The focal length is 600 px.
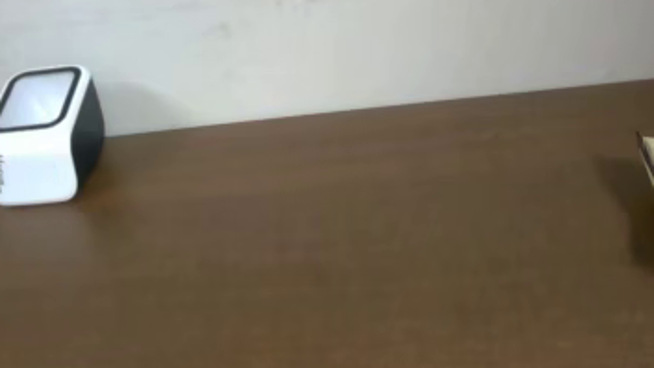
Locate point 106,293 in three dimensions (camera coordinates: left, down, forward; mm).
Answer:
(150, 75, 395)

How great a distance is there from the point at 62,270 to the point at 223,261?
0.400 feet

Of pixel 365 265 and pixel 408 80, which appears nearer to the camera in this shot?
pixel 365 265

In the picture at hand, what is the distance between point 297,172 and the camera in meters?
0.518

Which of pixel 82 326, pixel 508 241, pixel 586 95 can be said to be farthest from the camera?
pixel 586 95

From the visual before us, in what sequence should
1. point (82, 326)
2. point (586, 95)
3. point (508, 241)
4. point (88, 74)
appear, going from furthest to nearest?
1. point (586, 95)
2. point (88, 74)
3. point (508, 241)
4. point (82, 326)

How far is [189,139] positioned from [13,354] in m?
0.296

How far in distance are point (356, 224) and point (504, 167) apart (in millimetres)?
135

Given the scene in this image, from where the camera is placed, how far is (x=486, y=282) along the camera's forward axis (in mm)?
376

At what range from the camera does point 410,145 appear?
0.544 m

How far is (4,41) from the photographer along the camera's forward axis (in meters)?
0.575

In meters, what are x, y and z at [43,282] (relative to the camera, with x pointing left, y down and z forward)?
(0.204, 0.071, 0.411)

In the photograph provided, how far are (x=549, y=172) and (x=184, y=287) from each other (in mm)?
288

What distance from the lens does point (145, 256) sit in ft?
1.406

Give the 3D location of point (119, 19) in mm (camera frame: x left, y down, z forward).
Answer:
(203, -162, 570)

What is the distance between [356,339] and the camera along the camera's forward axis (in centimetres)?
34.1

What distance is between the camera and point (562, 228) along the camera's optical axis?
41.7 cm

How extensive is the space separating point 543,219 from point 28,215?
1.346 feet

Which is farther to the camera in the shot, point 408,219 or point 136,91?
point 136,91

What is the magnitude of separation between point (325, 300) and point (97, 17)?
38.0 cm

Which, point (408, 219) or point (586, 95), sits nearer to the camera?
point (408, 219)

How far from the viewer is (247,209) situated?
47.0cm

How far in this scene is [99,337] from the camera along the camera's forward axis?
1.170 ft
